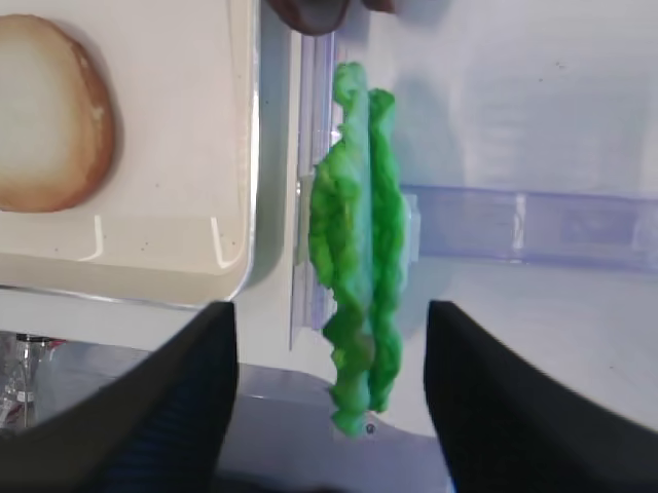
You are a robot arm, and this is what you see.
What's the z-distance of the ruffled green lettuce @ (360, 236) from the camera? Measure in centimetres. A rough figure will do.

12

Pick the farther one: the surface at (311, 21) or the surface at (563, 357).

surface at (563, 357)

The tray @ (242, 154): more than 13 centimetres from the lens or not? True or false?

true

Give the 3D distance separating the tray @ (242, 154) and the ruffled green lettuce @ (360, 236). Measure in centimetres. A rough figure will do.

15

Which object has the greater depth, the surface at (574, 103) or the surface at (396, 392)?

surface at (396, 392)

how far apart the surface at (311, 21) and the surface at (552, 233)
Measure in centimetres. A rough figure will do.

14

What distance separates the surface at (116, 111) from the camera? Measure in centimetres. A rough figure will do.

26

